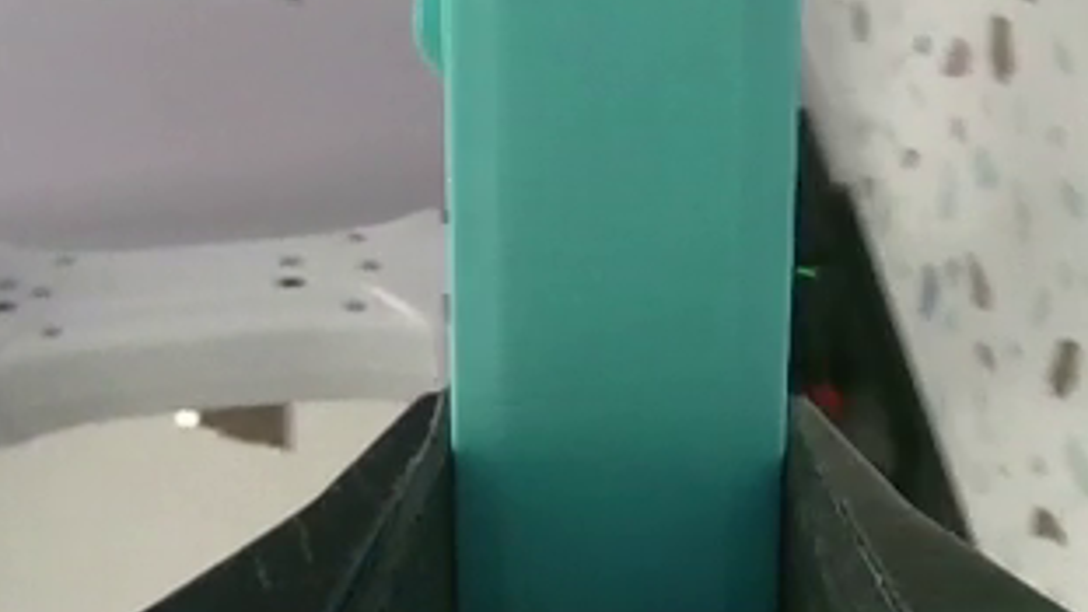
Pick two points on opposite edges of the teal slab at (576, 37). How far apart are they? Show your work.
Actual span ~ 2.9 cm
Edges: (442, 36), (795, 39)
Span in pixels = sqrt((795 - 442)**2 + (39 - 36)**2) = 353 px
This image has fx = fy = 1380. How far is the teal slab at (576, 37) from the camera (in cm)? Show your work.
Distance from the camera = focal length * actual span / span in pixels = 1380 * 2.9 / 353 = 11.3 cm
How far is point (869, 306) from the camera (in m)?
0.523
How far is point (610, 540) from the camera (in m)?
0.118
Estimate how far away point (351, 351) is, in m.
0.507
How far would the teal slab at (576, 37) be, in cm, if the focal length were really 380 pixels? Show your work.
Distance from the camera = focal length * actual span / span in pixels = 380 * 2.9 / 353 = 3.1 cm
